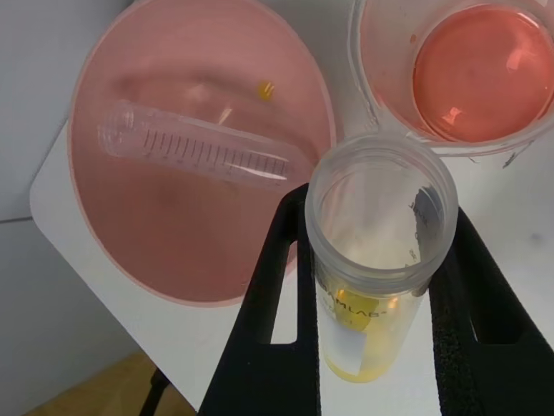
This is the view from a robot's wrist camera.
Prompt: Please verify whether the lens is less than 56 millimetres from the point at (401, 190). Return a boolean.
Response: False

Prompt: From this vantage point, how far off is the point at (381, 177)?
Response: 11.1 centimetres.

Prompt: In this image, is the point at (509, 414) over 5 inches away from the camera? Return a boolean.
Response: False

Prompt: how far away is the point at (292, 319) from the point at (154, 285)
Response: 9.3 centimetres.

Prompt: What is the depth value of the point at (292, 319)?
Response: 29.2 centimetres.

